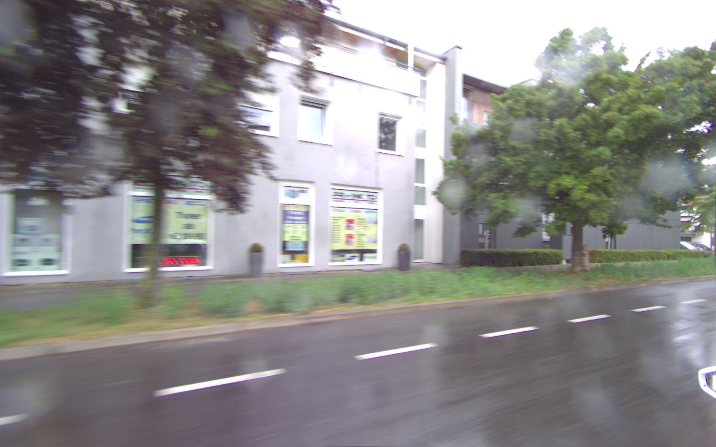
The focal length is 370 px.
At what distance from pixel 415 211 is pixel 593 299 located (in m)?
10.1

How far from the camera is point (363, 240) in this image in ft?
46.9

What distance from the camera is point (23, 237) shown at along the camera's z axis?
9.24 meters

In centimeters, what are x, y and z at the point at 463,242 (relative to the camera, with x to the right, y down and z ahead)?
(478, 71, 1704)

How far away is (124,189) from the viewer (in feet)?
33.4

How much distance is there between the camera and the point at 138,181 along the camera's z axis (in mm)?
5178

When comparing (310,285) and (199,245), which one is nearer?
(310,285)

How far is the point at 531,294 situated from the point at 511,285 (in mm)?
467

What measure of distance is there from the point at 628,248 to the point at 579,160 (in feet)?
56.7

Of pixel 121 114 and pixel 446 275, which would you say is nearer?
pixel 121 114

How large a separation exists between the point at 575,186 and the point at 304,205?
27.3 feet

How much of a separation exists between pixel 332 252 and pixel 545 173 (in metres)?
7.70

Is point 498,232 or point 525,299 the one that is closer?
point 525,299

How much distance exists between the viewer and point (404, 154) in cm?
1508

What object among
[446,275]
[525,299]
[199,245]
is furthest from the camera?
[199,245]

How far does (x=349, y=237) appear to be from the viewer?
14.0m

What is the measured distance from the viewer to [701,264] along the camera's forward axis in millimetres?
13179

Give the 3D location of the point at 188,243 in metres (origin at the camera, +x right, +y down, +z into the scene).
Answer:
(-5.43, 0.52, 11.60)

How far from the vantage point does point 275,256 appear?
12319mm

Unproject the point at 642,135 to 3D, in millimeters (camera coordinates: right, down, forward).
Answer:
(7191, -2235, 9364)

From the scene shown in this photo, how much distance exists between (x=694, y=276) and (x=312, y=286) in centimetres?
1301

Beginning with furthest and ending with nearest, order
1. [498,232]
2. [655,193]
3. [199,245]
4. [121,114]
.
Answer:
[498,232] > [199,245] > [655,193] > [121,114]

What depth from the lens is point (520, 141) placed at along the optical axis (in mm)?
9995
